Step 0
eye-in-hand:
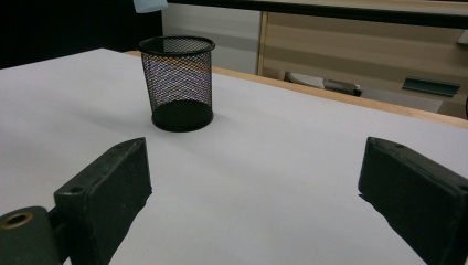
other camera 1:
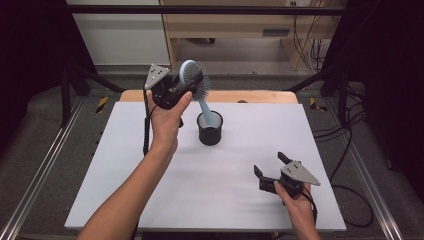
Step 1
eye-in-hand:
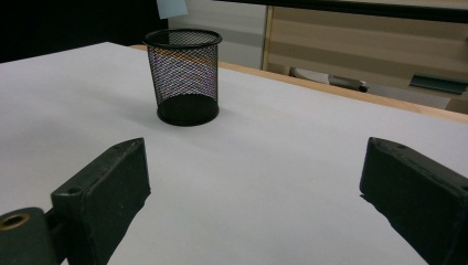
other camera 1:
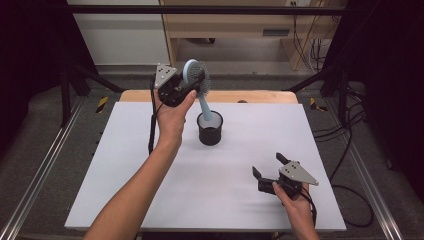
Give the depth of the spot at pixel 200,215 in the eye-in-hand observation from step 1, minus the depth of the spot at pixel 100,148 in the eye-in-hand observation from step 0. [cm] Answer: -7.7 centimeters.
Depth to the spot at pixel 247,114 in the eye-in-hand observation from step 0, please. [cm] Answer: 34.7 centimeters.
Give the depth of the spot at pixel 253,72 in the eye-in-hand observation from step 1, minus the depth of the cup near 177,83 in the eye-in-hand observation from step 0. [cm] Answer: 26.6 centimeters.
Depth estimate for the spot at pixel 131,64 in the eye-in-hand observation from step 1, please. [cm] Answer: 48.4 centimeters.
